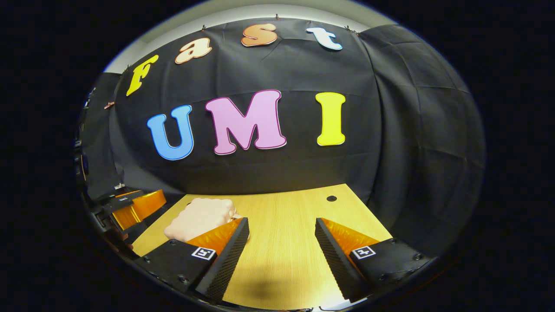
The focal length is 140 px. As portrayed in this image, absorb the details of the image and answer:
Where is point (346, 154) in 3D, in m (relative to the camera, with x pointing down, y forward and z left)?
(-0.034, 0.715, -0.384)

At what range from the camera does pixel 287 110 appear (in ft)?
1.989

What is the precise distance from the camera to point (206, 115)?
0.572 meters

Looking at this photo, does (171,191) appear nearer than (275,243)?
No

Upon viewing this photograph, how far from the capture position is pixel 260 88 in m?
0.557

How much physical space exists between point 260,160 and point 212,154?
0.826ft

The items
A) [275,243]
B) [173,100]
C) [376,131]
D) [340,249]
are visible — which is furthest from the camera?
[376,131]

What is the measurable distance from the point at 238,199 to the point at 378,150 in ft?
3.117

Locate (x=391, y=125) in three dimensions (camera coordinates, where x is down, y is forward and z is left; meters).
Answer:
(-0.234, 0.602, -0.682)

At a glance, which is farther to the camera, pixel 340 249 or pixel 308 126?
pixel 308 126

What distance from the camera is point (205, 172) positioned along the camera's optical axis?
69.6 centimetres

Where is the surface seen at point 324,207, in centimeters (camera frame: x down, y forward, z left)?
(26.6, 61.6, -22.6)

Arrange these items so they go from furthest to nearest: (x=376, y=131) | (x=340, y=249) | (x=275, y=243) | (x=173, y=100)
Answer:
(x=376, y=131)
(x=173, y=100)
(x=275, y=243)
(x=340, y=249)

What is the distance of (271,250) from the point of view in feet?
1.316

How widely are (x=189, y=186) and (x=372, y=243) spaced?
3.090 feet

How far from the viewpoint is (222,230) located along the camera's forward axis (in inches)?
4.35

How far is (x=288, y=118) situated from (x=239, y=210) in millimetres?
580

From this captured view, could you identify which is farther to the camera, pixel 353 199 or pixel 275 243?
pixel 353 199

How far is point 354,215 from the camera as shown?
508 millimetres

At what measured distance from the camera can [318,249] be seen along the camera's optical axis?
0.376 meters

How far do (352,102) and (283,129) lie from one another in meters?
0.418

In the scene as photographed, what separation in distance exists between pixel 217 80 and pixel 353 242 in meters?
0.752

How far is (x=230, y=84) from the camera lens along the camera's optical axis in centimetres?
53.2
